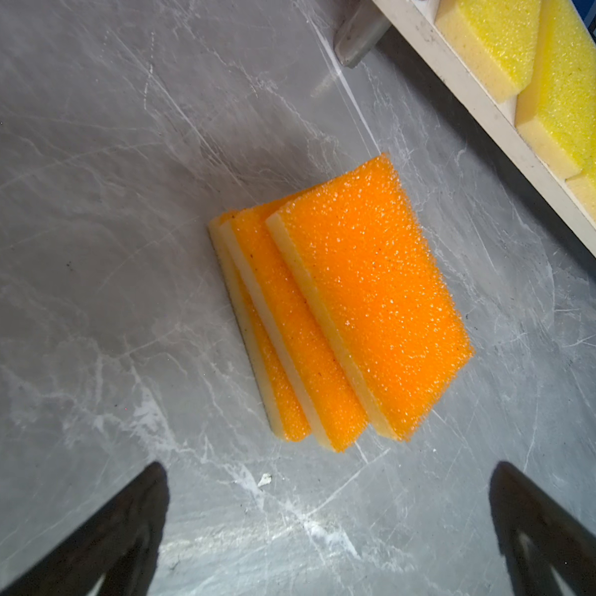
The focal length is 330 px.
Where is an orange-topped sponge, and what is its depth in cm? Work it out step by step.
Pixel: (347, 234)
Edge pixels: (323, 184), (437, 399)
Size in the image = √((437 - 323)² + (399 - 184)²) = 243 px
Real size ≈ 11.3 cm
Distance = focal length · real size / size in the image = 330 · 11.3 / 243 = 15.3 cm
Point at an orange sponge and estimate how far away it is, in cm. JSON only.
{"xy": [281, 404], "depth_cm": 17.4}
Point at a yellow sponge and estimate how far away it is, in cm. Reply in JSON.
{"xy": [556, 102], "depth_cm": 22.8}
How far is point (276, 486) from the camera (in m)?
0.187
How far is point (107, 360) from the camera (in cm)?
15.0
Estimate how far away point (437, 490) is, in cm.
25.3
